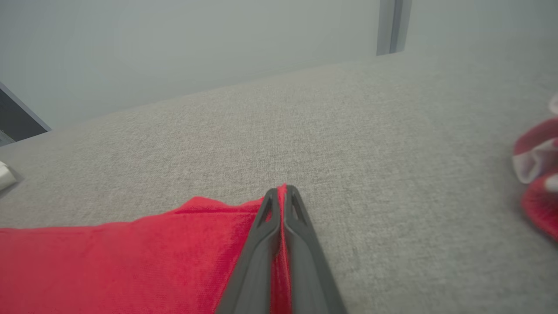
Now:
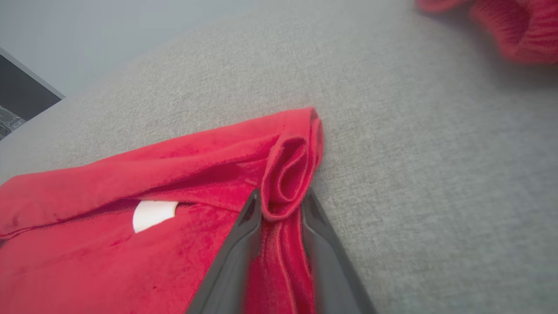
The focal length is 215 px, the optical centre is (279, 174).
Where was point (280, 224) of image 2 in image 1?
moved
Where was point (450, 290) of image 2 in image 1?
out of view
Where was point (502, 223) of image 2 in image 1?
out of view
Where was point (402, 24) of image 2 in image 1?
[501, 245]
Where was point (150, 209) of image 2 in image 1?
out of view
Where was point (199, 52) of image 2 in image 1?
[173, 163]
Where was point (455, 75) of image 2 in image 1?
out of view
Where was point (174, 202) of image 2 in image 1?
out of view
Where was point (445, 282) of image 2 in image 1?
out of view
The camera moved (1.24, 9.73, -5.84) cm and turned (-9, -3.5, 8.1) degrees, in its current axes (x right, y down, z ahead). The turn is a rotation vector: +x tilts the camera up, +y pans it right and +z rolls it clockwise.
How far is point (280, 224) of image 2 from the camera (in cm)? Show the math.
Match in image 1: it moved, so can't triangulate
Depth ≈ 8.8 cm
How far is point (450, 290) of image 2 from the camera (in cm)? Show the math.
Match in image 1: out of view, so can't triangulate
Depth ≈ 6.8 cm
